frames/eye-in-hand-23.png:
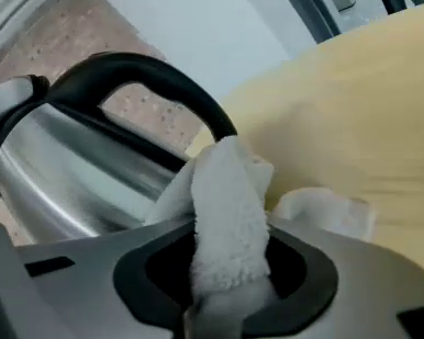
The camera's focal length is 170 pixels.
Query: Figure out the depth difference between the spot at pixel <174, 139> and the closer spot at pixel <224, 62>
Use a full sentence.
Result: The front-to-back separation from the spot at pixel <224, 62> back to the spot at pixel <174, 139> is 28.7 in.
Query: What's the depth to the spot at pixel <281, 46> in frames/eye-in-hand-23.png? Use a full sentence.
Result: In camera coordinates, the spot at pixel <281, 46> in frames/eye-in-hand-23.png has a depth of 19.4 in.
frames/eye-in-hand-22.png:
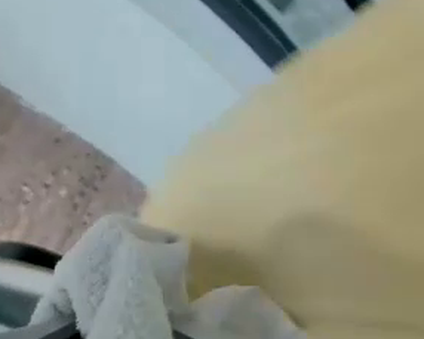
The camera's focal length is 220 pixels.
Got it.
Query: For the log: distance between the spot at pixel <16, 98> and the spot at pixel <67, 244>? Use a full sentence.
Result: A straight line from the spot at pixel <16, 98> to the spot at pixel <67, 244> would be 43.1 in long.
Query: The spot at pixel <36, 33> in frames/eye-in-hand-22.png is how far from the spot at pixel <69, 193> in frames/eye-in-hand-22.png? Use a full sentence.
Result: The 3D distance between the spot at pixel <69, 193> in frames/eye-in-hand-22.png and the spot at pixel <36, 33> in frames/eye-in-hand-22.png comes to 38.7 in.
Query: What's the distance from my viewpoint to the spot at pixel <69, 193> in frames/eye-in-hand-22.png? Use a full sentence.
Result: The spot at pixel <69, 193> in frames/eye-in-hand-22.png has a depth from the camera of 49.4 in.
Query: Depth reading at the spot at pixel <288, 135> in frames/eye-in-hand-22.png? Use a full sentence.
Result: The spot at pixel <288, 135> in frames/eye-in-hand-22.png has a depth from the camera of 11.0 in.
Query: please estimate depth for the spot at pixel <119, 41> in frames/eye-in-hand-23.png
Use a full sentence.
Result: The camera is separated from the spot at pixel <119, 41> in frames/eye-in-hand-23.png by 43.9 in.
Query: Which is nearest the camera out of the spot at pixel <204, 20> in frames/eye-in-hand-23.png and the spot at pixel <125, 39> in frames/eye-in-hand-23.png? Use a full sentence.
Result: When the spot at pixel <204, 20> in frames/eye-in-hand-23.png and the spot at pixel <125, 39> in frames/eye-in-hand-23.png are compared by distance to the camera, the closer is the spot at pixel <204, 20> in frames/eye-in-hand-23.png.
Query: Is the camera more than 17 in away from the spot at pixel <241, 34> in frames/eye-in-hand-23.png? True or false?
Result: true
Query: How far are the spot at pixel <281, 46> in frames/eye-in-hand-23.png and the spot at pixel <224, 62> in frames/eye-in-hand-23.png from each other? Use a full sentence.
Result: The vector from the spot at pixel <281, 46> in frames/eye-in-hand-23.png to the spot at pixel <224, 62> in frames/eye-in-hand-23.png has a length of 15.5 in.
